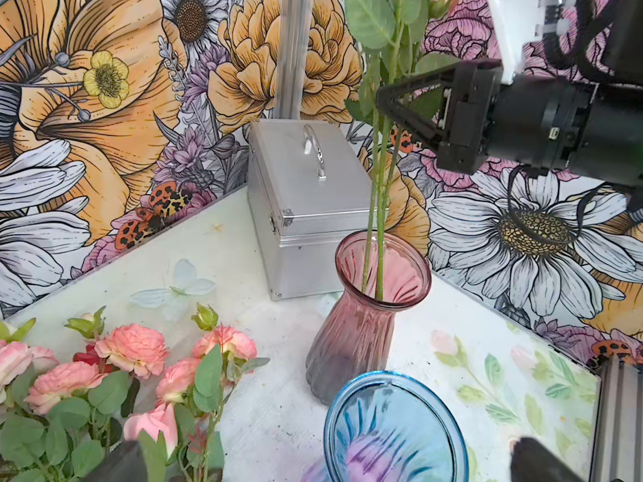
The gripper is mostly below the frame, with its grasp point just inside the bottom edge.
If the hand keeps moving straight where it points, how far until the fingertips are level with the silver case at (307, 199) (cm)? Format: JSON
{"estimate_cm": 42.8}
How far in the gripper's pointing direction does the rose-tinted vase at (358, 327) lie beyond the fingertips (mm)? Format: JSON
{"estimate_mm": 261}
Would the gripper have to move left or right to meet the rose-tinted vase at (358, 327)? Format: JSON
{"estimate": "right"}
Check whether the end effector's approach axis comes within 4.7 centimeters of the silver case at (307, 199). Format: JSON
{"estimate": false}
